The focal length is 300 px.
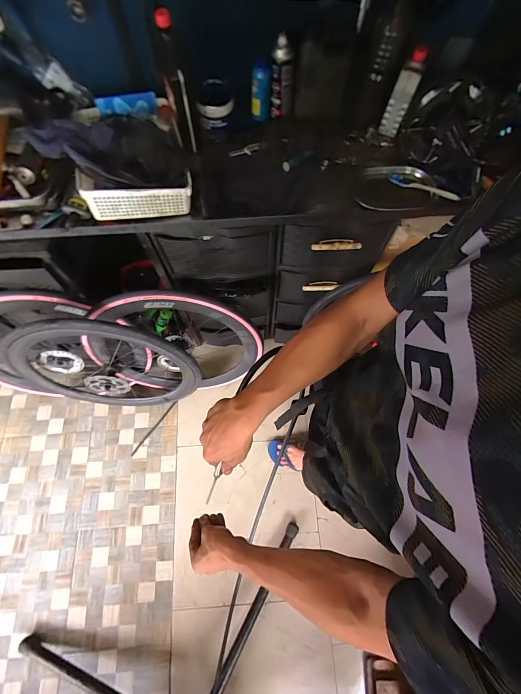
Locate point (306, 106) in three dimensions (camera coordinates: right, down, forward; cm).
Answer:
(13.1, -67.9, 85.0)

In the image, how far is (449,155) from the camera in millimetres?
770

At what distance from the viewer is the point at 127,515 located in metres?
1.265

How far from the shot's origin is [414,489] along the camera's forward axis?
26.1 centimetres

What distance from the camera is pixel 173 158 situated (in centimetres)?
71.3

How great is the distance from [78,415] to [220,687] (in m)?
1.178

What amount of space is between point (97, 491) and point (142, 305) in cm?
89.9

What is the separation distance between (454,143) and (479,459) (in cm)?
87.5

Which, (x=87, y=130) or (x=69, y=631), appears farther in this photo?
(x=69, y=631)

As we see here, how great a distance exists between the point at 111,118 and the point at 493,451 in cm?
105.9

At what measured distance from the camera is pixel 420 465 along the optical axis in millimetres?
253

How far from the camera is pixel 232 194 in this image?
0.770 metres

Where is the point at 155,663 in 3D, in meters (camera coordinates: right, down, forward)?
(-0.380, 1.144, 1.089)

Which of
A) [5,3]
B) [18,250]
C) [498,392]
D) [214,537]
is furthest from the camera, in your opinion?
[18,250]

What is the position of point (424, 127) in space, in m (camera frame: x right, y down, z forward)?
(0.422, -0.562, 0.773)

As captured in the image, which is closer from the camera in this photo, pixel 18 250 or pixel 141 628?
pixel 18 250

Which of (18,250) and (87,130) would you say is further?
(18,250)

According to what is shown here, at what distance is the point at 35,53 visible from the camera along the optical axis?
0.734m

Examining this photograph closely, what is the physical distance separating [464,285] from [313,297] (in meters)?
0.874

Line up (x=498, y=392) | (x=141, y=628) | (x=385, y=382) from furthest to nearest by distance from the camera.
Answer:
1. (x=141, y=628)
2. (x=385, y=382)
3. (x=498, y=392)

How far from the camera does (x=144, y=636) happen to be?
1112mm

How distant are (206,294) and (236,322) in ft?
0.457

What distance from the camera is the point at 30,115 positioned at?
758 mm
